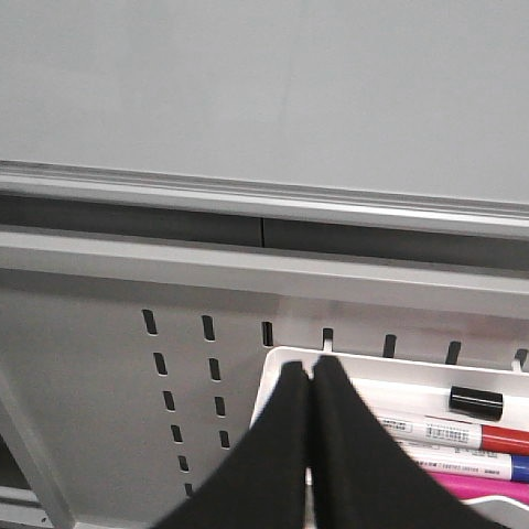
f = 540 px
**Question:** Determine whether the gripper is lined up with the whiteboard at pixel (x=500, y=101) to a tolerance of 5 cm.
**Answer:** Nope

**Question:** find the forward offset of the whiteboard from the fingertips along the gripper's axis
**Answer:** About 14.6 cm

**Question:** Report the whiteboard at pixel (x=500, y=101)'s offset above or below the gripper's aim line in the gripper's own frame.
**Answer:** 4.9 cm up

